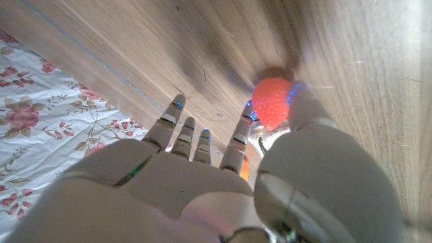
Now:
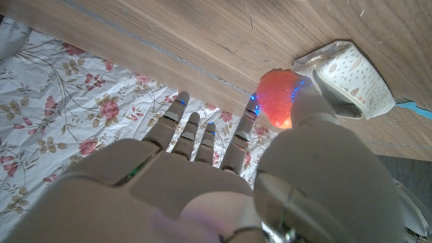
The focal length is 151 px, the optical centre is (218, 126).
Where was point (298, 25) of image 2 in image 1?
[247, 91]
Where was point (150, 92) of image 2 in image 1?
[94, 110]
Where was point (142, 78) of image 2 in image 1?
[89, 93]
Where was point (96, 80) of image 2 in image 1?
[19, 77]
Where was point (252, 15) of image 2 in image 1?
[205, 68]
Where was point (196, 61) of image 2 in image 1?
[149, 94]
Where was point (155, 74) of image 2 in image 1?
[106, 94]
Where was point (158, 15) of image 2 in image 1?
[107, 33]
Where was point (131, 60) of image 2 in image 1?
[77, 70]
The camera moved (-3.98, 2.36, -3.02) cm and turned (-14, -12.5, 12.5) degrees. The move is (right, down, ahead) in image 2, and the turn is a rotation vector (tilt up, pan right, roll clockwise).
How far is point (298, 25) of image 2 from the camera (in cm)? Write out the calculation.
In image 1: (247, 91)
Lens distortion: small, but non-square pixels can throw off triangulation
Depth by eye: about 18.5 cm
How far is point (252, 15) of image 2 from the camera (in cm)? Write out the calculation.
In image 1: (205, 68)
Lens distortion: small, but non-square pixels can throw off triangulation
Depth by eye: about 19.0 cm
